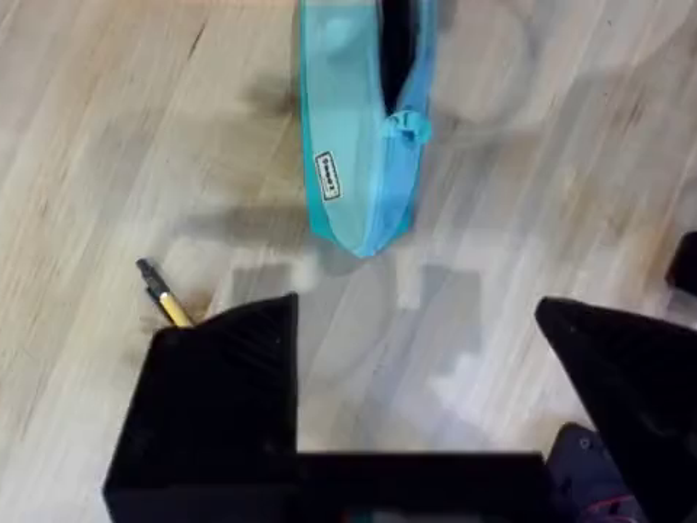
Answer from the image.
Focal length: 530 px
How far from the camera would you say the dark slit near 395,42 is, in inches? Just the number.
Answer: 12.9
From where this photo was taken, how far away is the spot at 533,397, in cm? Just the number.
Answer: 42.7
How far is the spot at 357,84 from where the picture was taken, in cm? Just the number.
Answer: 33.6
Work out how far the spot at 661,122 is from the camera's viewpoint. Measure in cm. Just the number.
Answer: 44.1
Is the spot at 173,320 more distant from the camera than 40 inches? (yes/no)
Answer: no
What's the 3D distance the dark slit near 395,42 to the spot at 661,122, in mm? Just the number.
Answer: 245
